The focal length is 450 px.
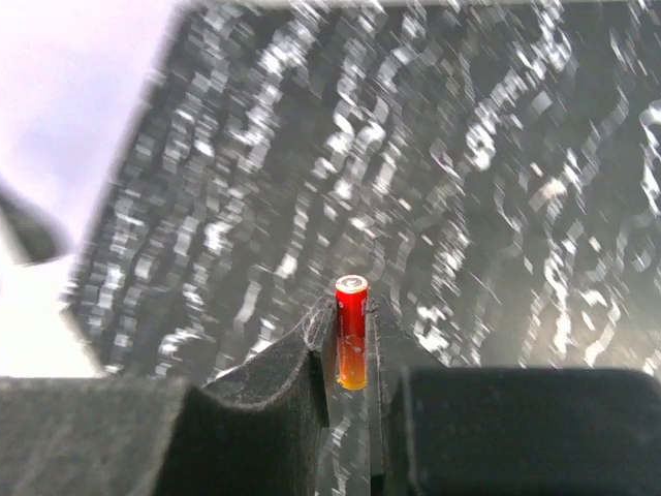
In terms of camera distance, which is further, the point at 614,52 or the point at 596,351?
the point at 614,52

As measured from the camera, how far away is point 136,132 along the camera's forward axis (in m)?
0.739

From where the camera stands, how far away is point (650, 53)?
1.286 ft

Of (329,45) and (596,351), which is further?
(329,45)

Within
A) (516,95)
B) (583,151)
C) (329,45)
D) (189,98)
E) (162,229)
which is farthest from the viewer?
(189,98)

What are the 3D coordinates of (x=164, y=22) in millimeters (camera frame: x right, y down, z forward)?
(-273, -374, 771)

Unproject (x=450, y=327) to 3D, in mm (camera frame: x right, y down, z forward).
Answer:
(116, 76, 419)

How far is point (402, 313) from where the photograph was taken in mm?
446

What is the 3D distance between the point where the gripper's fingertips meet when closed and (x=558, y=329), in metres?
0.299

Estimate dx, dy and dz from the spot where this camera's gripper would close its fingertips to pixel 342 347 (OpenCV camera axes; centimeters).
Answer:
(-0.3, 1.4, 0.1)

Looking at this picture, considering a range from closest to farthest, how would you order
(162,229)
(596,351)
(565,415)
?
(565,415) → (596,351) → (162,229)

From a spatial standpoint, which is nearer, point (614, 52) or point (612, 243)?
point (612, 243)

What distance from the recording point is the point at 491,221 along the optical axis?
1.396 ft

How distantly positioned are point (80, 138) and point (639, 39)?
0.738m

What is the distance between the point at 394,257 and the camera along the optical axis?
1.531 feet

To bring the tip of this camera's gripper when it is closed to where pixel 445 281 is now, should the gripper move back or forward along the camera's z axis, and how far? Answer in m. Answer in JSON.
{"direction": "forward", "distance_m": 0.284}

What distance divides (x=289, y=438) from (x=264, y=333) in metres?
0.470

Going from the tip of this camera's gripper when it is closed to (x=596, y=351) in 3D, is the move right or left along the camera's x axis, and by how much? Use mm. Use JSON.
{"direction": "right", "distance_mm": 216}

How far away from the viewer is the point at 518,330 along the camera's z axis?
15.26 inches

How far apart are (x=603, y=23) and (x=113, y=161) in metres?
0.705

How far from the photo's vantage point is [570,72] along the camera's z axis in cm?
42.4

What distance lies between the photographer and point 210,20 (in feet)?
2.382

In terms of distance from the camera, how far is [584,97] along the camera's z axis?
41.2cm

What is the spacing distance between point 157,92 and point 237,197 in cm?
27.7

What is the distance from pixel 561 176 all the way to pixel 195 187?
46.7 cm

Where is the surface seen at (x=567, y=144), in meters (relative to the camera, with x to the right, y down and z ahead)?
(0.227, -0.099, 0.408)

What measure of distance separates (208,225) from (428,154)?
0.305m
